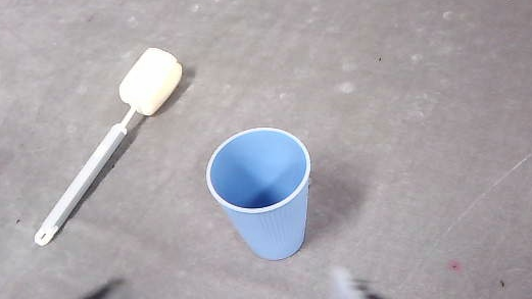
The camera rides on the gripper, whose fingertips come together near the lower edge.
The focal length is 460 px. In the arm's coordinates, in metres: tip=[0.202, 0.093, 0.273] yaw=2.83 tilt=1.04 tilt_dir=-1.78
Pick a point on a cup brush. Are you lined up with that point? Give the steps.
Cup brush: pixel (106, 156)
Where the gripper would land, going straight down: below the image
Offset right in the image ≈ -0.192 m
Offset up in the image ≈ 0.302 m
Image right, in the arm's axes = (cos(yaw), sin(yaw)) = (cos(2.83), sin(2.83)) = (-0.952, 0.307)
Image up, in the arm's axes = (-sin(yaw), cos(yaw)) = (-0.307, -0.952)
Move = offset right * image right + offset up * image up = -0.192 * (-0.952, 0.307) + 0.302 * (-0.307, -0.952) = (0.090, -0.346) m
Goal = tip + move = (0.202, 0.093) + (0.090, -0.346) = (0.292, -0.253) m
Length of the move = sqrt(0.090^2 + (-0.346)^2) = 0.358 m
Lined up (within 0.02 m)? 0.358 >= 0.02, so no
